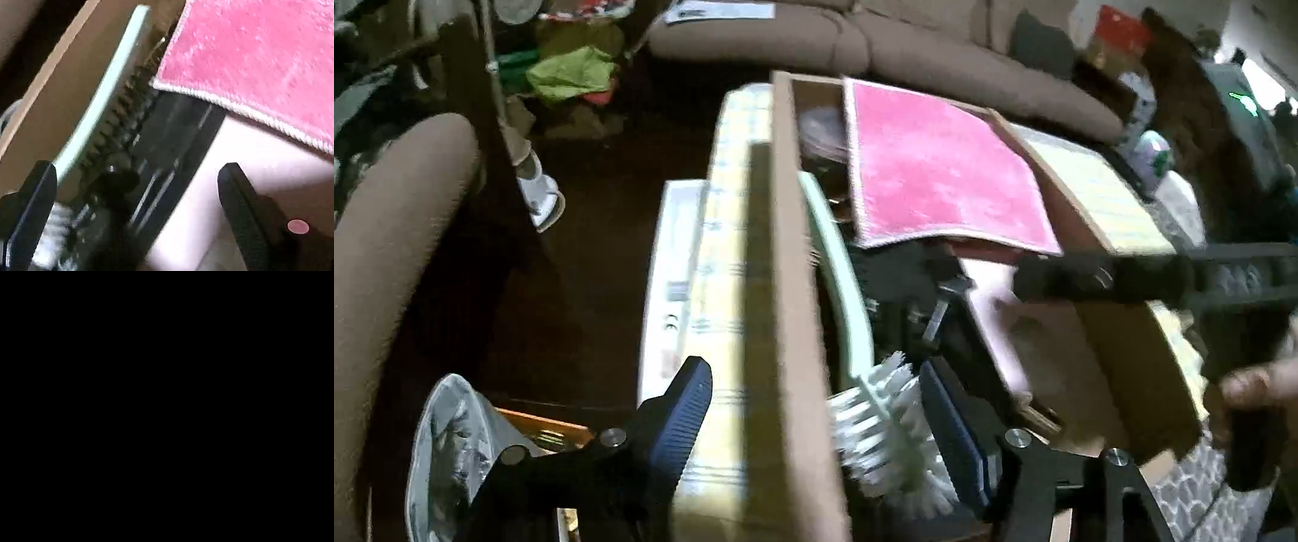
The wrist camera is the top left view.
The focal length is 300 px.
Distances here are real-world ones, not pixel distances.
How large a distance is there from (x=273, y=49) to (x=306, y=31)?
21 millimetres

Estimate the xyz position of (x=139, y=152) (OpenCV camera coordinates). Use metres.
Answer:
(-0.016, 0.010, 0.180)

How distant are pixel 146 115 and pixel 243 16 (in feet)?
0.287

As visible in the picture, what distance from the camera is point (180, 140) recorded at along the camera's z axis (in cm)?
16.9

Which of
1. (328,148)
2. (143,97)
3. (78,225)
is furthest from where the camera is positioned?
(143,97)

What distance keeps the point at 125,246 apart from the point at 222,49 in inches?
4.73

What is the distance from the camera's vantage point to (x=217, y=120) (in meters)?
0.171

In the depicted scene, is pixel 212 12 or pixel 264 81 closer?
pixel 264 81

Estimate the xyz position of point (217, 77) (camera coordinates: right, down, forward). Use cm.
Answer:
(2.7, -3.0, 16.0)

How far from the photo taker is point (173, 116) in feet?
0.579

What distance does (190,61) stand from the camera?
178 mm

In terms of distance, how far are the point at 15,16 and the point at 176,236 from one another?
2.135 feet

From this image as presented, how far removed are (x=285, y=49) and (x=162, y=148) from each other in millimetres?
85

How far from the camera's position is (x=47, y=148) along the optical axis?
19.9 centimetres

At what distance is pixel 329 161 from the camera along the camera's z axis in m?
0.138

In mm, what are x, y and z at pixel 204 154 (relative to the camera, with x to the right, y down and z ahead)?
(21, 10, 169)

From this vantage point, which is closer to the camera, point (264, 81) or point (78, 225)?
point (264, 81)

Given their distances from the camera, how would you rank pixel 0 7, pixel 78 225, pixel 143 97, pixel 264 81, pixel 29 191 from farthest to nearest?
pixel 0 7 > pixel 143 97 > pixel 78 225 > pixel 264 81 > pixel 29 191

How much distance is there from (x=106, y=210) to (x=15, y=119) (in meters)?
0.084

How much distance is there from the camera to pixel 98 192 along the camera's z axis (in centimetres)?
17.8

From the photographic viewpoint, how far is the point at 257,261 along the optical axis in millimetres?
80

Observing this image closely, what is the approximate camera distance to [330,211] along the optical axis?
13.0 cm
